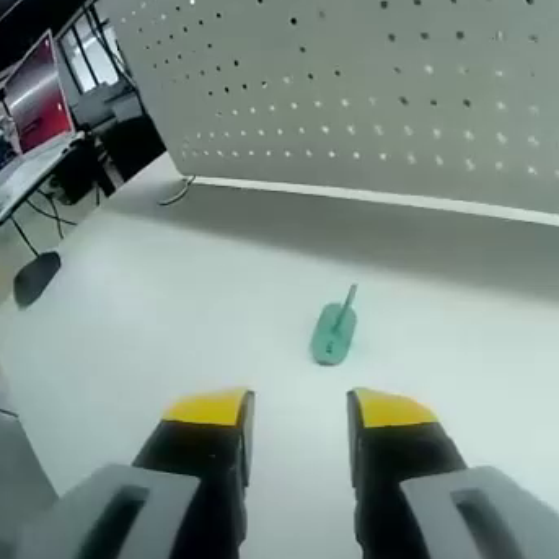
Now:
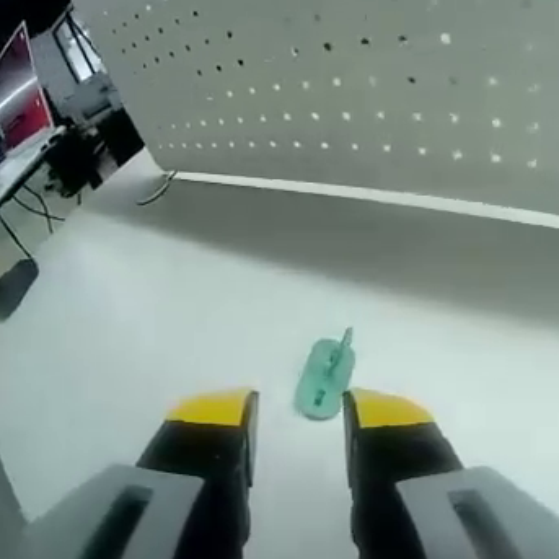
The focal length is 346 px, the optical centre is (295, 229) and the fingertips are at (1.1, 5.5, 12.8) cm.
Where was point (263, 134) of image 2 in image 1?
[279, 145]
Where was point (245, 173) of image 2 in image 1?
[260, 178]
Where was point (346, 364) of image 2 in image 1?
[349, 318]
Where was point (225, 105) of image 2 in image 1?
[247, 119]
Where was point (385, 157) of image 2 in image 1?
[389, 165]
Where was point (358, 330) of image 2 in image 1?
[359, 293]
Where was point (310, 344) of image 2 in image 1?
[320, 309]
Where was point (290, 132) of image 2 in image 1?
[304, 144]
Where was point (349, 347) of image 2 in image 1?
[351, 306]
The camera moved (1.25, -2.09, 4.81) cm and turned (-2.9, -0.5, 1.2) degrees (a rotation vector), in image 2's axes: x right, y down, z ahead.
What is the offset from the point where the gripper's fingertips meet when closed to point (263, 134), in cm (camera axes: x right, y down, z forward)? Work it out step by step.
Same point in image 1: (279, 145)
Lens distortion: small
Without the rotation = (279, 145) rotated by (2.9, 0.5, -1.2) degrees = (280, 127)
Shift in x = 280 − 263 = 17 px
Pixels from centre = 280 − 295 = -15 px
Depth = (focal length × move right − pixels from centre × move ahead) / shift = (346 × 1.25 − (-15) × 4.81) / 17 = (432.5 − (-72.15)) / 17 = 504.65 / 17 = 29.7 cm
Right of the camera ≈ -2.8 cm
Down from the camera ≈ -8.4 cm
Offset = (right, down, depth) − fingertips = (-2.8, -8.4, 29.7) − (1.1, 5.5, 12.8) = (-3.9, -13.9, 16.9) cm
Between the fingers? no
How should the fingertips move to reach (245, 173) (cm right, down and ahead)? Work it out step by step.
Same point in image 1: (260, 178)
Lens distortion: small
Without the rotation = (260, 178) rotated by (2.9, 0.5, -1.2) degrees = (262, 161)
Shift in x = 262 − 245 = 17 px
Pixels from centre = 262 − 295 = -33 px
Depth = (focal length × move right − pixels from centre × move ahead) / shift = (346 × 1.25 − (-33) × 4.81) / 17 = (432.5 − (-158.73)) / 17 = 591.23 / 17 = 34.8 cm
Right of the camera = (x − centre x) × depth / focal length = (245 − 295) × 34.8 / 346 = -5.0 cm
Down from the camera = (y − centre y) × depth / focal length = (173 − 229) × 34.8 / 346 = -5.6 cm
Offset = (right, down, depth) − fingertips = (-5.0, -5.6, 34.8) − (1.1, 5.5, 12.8) = (-6.1, -11.1, 22.0) cm
Between the fingers? no
